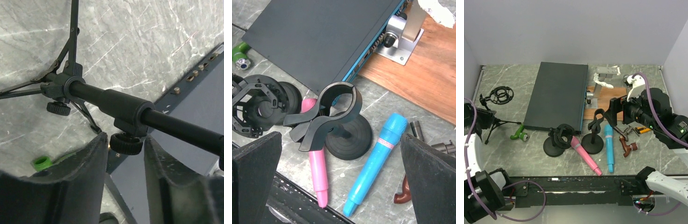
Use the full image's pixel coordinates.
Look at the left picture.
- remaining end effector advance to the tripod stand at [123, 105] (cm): 0.6
